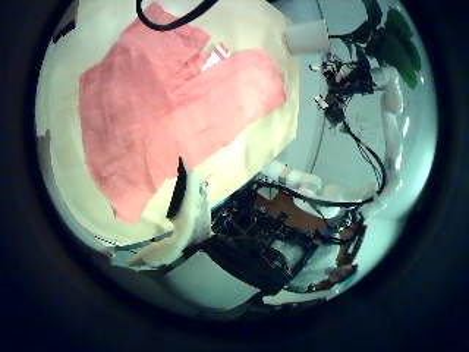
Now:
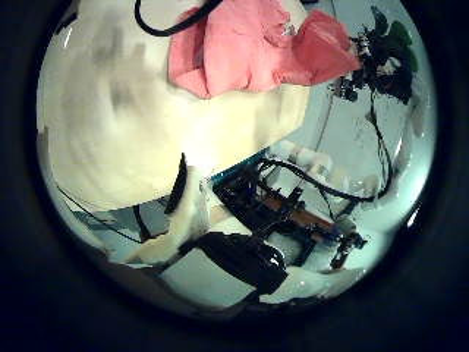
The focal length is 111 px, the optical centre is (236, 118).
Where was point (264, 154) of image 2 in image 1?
[256, 178]
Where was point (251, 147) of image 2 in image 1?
[234, 184]
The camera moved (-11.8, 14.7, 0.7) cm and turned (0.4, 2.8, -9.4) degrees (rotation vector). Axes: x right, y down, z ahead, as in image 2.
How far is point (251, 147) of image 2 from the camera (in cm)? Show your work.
Same point in image 1: (234, 184)
Lens distortion: too large to triangulate
Depth ≈ 37.1 cm
